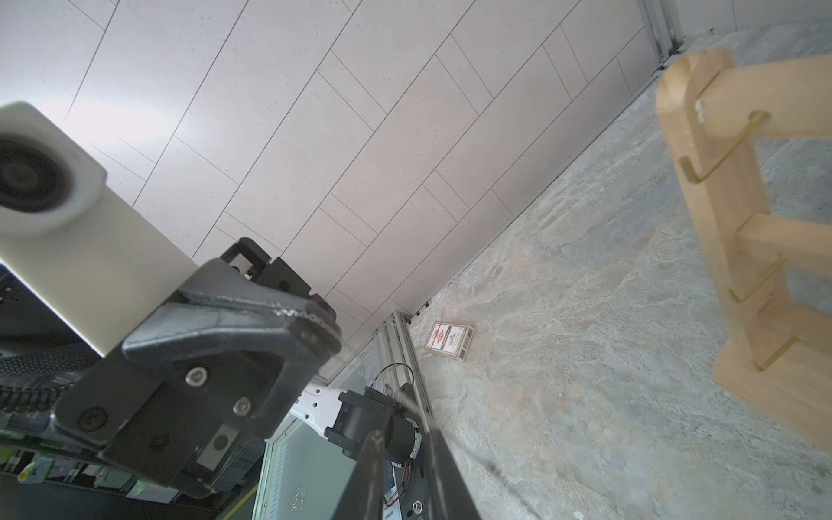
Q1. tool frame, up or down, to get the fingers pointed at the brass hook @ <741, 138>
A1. up

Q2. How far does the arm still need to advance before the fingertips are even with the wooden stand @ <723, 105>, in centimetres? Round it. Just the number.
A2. 8

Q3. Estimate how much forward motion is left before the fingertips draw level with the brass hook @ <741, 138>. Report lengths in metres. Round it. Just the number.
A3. 0.07

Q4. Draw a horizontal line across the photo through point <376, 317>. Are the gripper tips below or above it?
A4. below

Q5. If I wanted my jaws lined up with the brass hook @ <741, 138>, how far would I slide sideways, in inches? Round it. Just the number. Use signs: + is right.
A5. +5

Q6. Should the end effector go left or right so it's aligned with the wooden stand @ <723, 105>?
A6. right

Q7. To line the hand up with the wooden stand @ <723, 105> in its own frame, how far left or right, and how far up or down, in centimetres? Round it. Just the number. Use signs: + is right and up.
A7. (+13, +9)

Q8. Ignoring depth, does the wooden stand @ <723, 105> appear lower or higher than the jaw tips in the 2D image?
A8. higher

